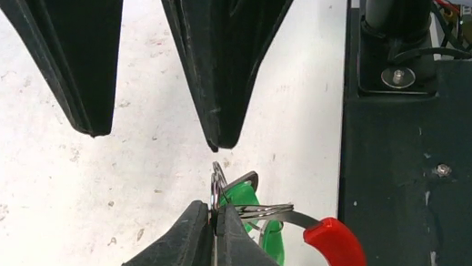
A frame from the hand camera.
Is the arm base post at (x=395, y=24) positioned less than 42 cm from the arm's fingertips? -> Yes
